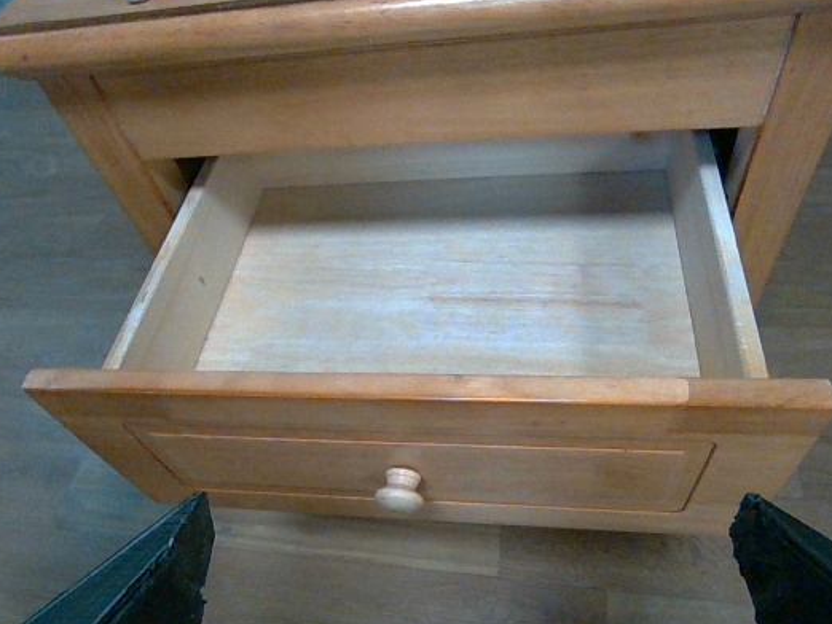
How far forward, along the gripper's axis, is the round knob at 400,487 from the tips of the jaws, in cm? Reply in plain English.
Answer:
Projected onto the approach axis, the distance from the fingertips to the round knob at 400,487 comes to 18.3 centimeters.
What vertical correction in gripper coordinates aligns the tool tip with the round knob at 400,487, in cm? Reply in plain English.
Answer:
In the gripper's frame, the vertical correction needed to align with the round knob at 400,487 is 15.3 centimeters down.
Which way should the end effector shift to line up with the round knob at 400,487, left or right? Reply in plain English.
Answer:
To grasp the round knob at 400,487, the jaws have to slide left.
